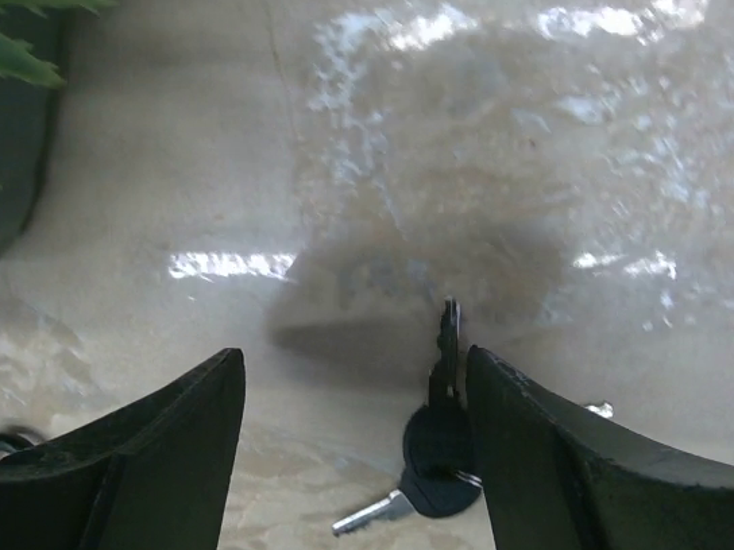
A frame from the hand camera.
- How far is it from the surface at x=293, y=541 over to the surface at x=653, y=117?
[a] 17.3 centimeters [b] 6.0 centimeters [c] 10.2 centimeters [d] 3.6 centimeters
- a
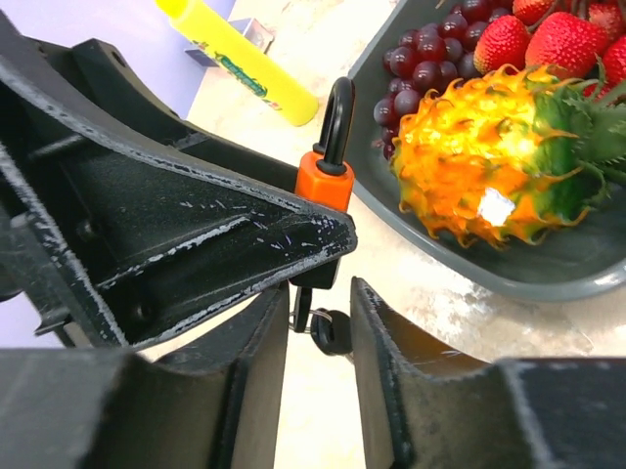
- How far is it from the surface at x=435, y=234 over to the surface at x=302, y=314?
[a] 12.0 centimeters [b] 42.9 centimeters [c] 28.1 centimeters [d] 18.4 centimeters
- a
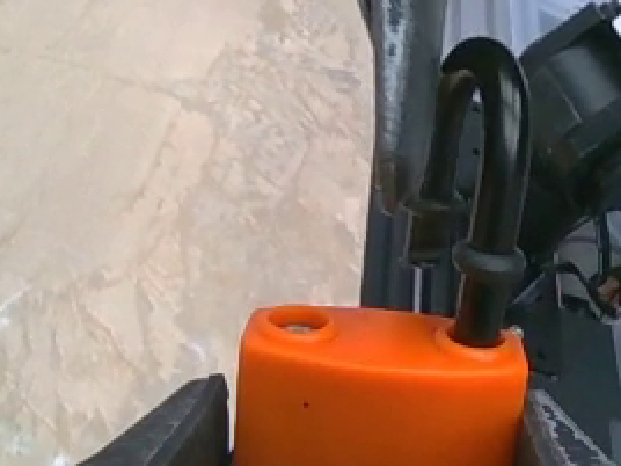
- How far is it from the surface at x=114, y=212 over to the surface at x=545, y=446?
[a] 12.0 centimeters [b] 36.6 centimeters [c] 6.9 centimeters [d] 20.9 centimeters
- b
